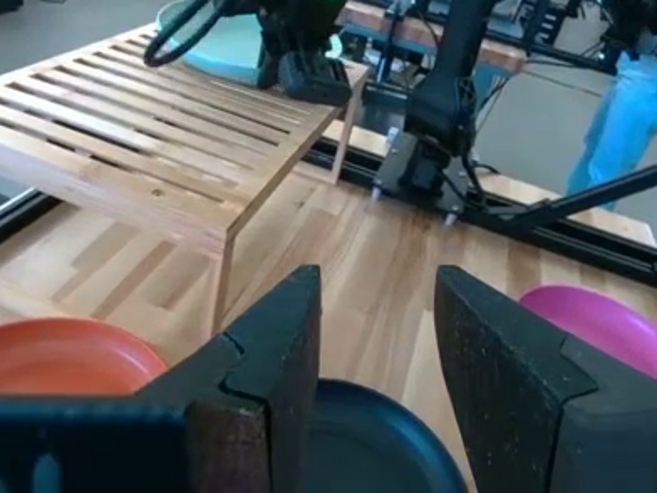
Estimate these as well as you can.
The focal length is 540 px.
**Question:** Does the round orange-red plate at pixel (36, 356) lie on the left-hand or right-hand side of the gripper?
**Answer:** Left.

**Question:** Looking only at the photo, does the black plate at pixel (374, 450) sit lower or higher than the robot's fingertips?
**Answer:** Lower.

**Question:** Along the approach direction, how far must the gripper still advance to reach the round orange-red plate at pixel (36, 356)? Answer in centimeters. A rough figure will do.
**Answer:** Around 25 centimeters.

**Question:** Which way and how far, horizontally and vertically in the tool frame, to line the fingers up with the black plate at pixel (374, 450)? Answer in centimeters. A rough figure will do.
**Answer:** Right by 2 centimeters, down by 28 centimeters.

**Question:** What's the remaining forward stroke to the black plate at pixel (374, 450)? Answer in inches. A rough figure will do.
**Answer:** Around 9 inches.

